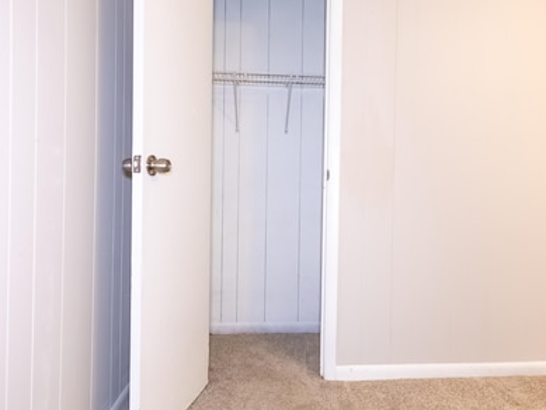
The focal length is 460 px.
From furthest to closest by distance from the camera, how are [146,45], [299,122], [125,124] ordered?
[299,122], [125,124], [146,45]

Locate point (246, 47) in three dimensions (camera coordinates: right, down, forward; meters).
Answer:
(-0.16, -0.98, 2.85)

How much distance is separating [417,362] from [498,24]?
5.49 ft

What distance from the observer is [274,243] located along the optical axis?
2.93m

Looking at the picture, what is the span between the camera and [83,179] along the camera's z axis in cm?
149

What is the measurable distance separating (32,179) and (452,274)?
181cm

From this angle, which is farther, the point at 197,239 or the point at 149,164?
the point at 197,239

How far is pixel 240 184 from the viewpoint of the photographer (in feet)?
9.53

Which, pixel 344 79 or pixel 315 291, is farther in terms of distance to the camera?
pixel 315 291

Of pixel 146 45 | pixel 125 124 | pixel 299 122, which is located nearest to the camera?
pixel 146 45

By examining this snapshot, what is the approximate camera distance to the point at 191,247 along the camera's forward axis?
6.17ft

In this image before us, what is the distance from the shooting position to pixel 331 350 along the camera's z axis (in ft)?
7.07

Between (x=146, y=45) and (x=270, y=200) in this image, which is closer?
(x=146, y=45)

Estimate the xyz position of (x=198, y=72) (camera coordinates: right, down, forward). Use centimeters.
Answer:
(-30, -55, 190)

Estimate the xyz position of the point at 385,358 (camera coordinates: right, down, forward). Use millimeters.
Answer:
(537, 729, 2168)

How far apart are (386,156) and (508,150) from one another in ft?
1.98

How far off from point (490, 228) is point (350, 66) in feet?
3.38

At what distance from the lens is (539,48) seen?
213cm

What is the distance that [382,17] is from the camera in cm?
210

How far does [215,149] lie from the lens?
2.88 metres

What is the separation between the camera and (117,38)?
5.73 feet

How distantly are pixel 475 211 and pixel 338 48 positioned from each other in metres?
1.01

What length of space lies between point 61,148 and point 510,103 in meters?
1.95
